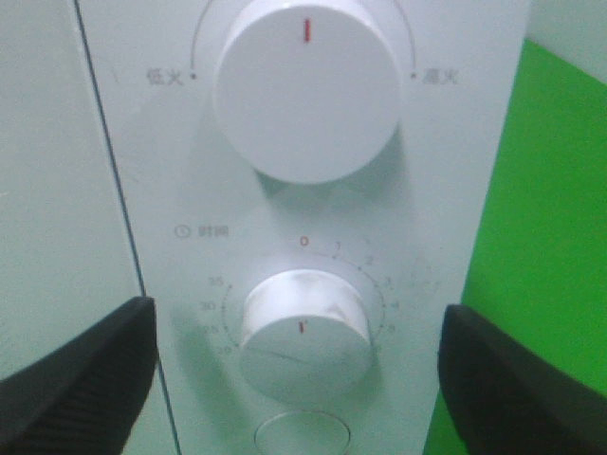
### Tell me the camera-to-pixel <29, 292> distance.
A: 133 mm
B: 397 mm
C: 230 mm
A

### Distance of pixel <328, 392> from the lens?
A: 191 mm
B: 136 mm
B

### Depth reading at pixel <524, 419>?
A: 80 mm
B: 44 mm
A

